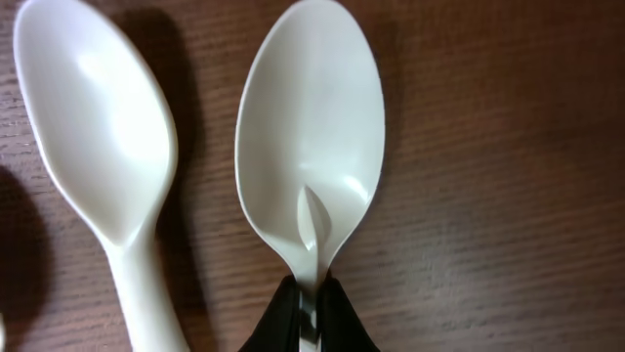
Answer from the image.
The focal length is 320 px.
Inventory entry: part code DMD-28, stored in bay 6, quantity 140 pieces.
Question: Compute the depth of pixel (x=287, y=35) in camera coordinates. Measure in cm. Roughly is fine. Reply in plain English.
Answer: Seen from the camera, pixel (x=287, y=35) lies at a depth of 8 cm.

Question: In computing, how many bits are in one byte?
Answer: One byte normally contains eight bits.

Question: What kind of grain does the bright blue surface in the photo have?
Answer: The surface is brown, not blue.

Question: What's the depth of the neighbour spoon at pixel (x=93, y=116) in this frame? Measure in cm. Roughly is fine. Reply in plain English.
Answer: The camera sees the neighbour spoon at pixel (x=93, y=116) at a depth of 8 cm.

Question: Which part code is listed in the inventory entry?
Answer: The part code listed is DMD-28.

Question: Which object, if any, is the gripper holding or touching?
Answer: A white spoon's handle.

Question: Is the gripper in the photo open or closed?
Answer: The gripper is closed.

